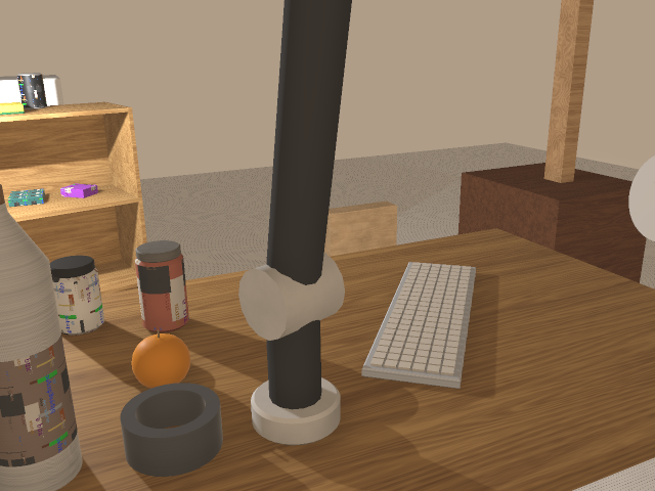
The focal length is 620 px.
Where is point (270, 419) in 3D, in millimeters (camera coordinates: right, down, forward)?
(-63, 195, 689)

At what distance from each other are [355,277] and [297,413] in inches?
20.33

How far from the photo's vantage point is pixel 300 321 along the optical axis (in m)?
0.66

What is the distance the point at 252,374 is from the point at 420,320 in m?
0.28

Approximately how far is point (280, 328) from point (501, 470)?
10.90 inches

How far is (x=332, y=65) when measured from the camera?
0.56 metres

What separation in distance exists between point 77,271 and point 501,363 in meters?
0.64

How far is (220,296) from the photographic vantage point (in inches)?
43.66

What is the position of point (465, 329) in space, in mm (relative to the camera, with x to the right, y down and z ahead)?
(209, 128, 935)

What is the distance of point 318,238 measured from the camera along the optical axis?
63.9cm

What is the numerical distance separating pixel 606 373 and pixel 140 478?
23.89 inches

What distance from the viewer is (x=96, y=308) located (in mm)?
973

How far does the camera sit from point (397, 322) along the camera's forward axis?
0.95m

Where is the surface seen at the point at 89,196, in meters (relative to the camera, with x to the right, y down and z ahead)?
(-0.810, -0.165, 2.094)

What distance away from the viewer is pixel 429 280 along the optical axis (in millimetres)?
1120

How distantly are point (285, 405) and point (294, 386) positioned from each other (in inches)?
1.13

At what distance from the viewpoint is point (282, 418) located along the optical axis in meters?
0.69

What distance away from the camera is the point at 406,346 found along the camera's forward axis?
2.890 feet
